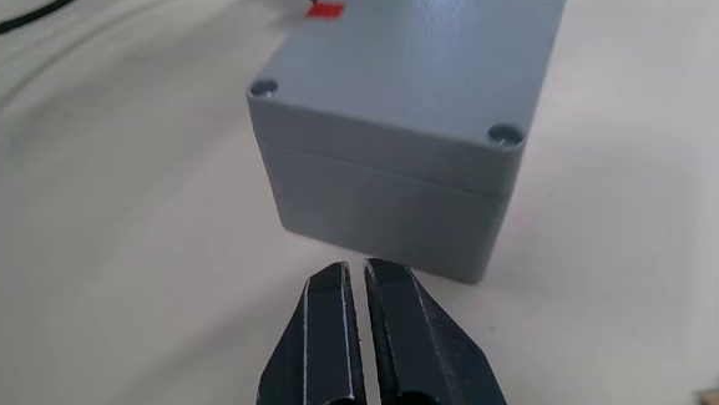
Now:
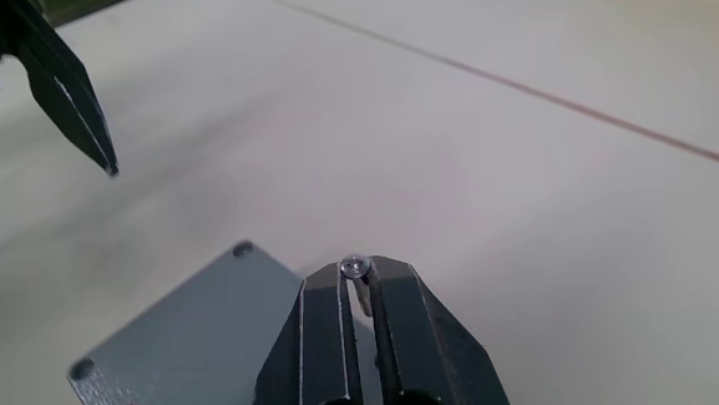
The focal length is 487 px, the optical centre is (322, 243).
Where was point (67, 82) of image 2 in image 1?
moved
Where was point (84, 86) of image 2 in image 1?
moved
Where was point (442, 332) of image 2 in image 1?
on the gripper
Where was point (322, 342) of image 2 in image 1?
on the gripper
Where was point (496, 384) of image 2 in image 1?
on the gripper
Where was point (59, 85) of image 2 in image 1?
moved
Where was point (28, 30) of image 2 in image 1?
moved
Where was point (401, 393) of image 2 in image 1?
on the gripper
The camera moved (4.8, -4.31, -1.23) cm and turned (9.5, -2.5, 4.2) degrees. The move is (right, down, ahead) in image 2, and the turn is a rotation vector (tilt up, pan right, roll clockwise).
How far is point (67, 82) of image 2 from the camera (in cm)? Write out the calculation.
Same point in image 1: it moved, so can't triangulate
Estimated depth: about 16.3 cm
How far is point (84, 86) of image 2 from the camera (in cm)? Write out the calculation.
Same point in image 1: it moved, so can't triangulate
Estimated depth: about 16.2 cm
